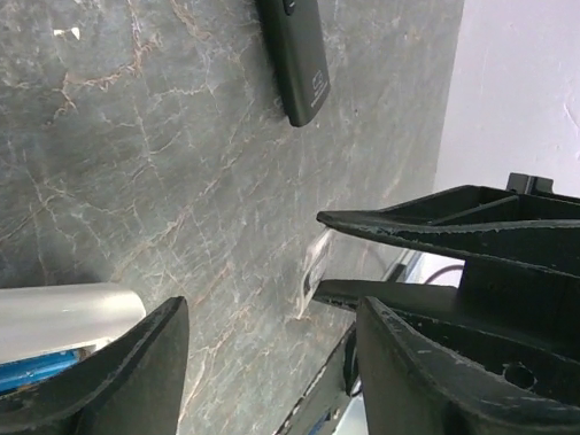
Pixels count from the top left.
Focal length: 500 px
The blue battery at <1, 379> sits 118 millimeters from the camera.
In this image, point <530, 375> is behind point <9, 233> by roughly 29 millimeters.
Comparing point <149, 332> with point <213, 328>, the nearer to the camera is point <149, 332>.
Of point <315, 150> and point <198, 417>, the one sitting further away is point <315, 150>.
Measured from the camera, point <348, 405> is 549 millimeters away.
